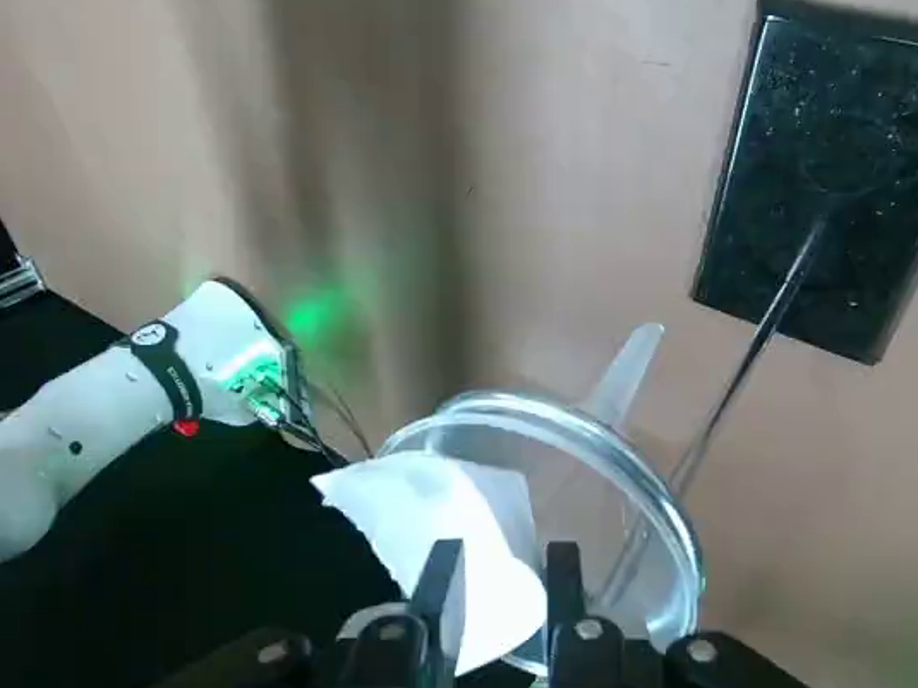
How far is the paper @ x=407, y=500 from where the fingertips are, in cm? 2.9 cm
